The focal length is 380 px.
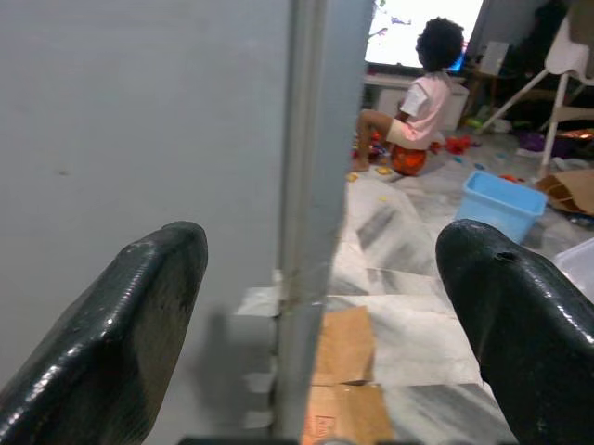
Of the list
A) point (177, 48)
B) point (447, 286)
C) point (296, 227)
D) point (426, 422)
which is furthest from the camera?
point (426, 422)

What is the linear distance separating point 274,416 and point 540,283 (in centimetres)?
41.5

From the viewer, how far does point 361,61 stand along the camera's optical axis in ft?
0.606

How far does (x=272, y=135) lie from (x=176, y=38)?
0.065 metres

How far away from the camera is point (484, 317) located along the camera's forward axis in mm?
79

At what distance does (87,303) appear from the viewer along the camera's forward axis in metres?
0.063

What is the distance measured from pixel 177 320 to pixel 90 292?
0.065 feet

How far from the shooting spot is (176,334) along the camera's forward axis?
0.081m

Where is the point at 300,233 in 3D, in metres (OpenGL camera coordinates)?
(0.000, -0.007, -0.251)

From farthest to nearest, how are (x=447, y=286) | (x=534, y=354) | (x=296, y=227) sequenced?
(x=296, y=227), (x=447, y=286), (x=534, y=354)

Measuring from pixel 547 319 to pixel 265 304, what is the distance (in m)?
0.246

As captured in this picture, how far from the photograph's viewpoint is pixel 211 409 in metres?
0.396

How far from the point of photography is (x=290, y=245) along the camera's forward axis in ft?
0.846

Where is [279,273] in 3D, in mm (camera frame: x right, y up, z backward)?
(-15, -37, -275)

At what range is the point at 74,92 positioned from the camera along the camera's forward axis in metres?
0.183

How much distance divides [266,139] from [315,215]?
0.203 feet

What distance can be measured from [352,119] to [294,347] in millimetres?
216

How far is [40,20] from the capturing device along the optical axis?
165 mm

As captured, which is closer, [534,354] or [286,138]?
[534,354]

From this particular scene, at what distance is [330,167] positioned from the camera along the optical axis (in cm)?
22.3

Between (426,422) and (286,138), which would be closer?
(286,138)

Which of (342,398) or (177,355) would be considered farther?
(342,398)

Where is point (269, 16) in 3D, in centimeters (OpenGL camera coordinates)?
(-1.4, 9.2, -16.7)
